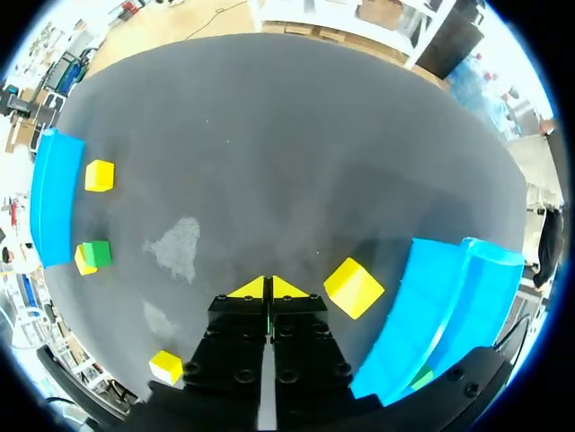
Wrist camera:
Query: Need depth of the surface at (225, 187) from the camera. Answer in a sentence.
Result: As far as I can tell, the surface at (225, 187) is 147 mm from the camera.
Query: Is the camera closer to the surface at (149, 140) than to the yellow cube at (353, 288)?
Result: No.
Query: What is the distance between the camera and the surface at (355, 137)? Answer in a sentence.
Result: The camera sees the surface at (355, 137) at a depth of 136 mm.
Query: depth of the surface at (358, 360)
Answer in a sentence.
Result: Along the camera's viewing axis, the surface at (358, 360) is 131 mm out.
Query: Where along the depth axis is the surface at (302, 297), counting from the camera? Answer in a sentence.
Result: The surface at (302, 297) has a depth from the camera of 98 mm.
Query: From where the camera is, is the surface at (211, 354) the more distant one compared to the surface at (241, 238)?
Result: No.
